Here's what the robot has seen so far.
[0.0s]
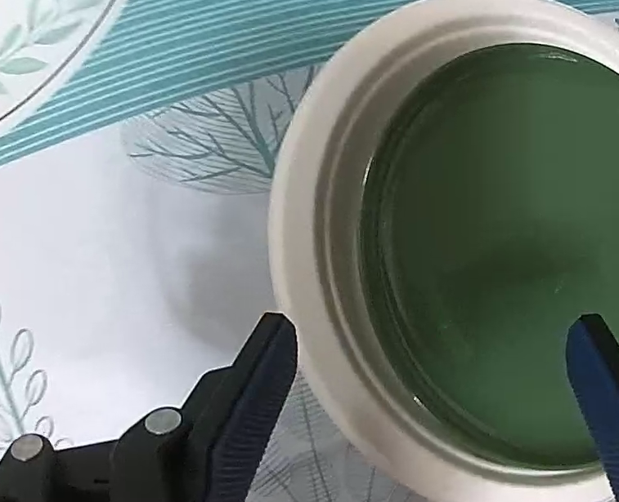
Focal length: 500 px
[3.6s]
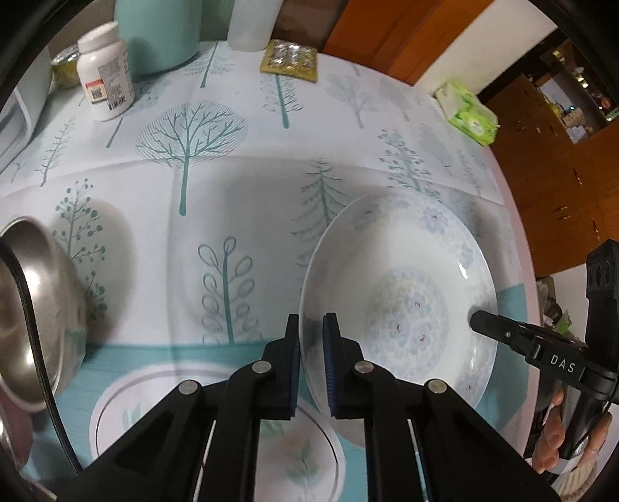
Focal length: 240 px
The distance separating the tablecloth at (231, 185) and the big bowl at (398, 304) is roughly 14.9 cm.
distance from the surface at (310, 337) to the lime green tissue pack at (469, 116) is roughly 48.9 cm
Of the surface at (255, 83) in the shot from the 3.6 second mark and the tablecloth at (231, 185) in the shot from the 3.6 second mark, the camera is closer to the tablecloth at (231, 185) in the shot from the 3.6 second mark.
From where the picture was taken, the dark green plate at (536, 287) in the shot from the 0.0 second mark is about 17.7 cm away.
